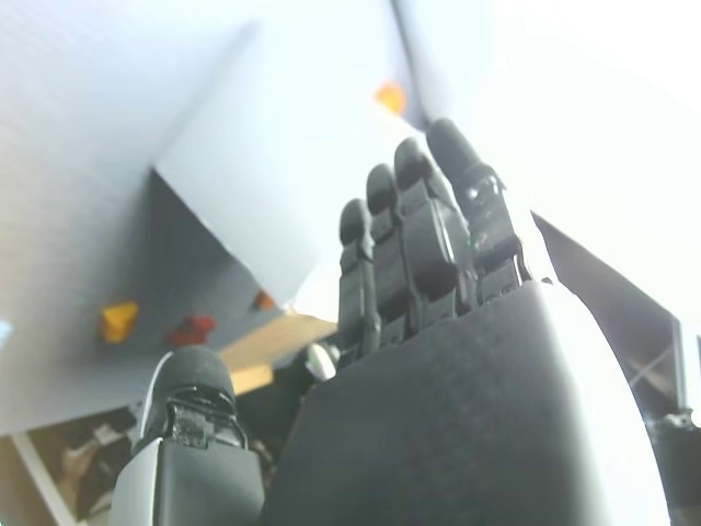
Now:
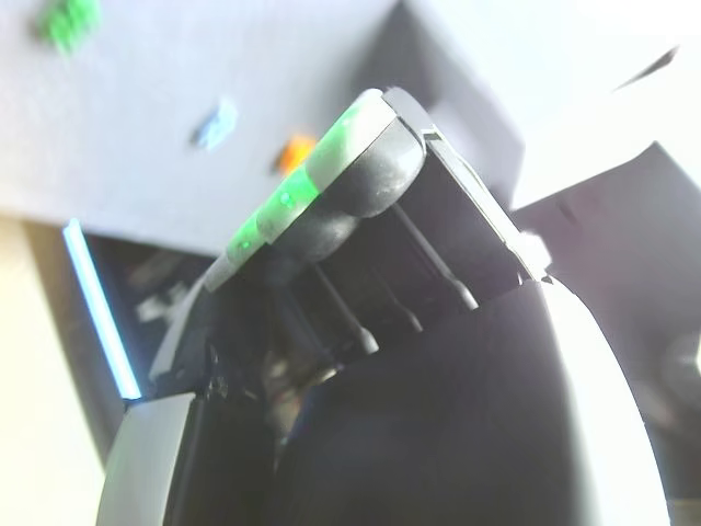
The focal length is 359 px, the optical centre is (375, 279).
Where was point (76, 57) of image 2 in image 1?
out of view
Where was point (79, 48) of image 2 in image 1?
out of view
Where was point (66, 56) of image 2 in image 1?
out of view
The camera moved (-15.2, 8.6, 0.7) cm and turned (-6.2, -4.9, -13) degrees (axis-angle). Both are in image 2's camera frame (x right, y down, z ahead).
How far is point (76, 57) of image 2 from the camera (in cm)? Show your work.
In image 1: out of view, so can't triangulate
Depth by eye: about 21.6 cm
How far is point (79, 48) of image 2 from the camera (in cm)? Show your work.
In image 1: out of view, so can't triangulate
Depth by eye: about 21.4 cm
